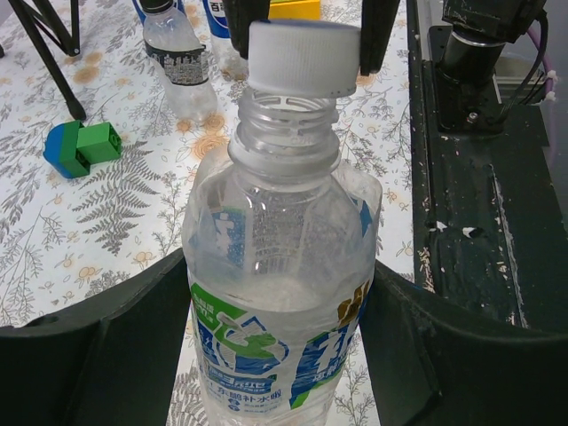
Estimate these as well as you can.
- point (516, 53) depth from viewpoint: 46 centimeters
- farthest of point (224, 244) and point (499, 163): point (499, 163)
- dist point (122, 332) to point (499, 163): 41 centimeters
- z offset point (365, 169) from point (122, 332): 30 centimeters
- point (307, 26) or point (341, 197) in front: point (307, 26)
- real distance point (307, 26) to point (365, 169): 32 centimeters
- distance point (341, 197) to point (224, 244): 4 centimeters
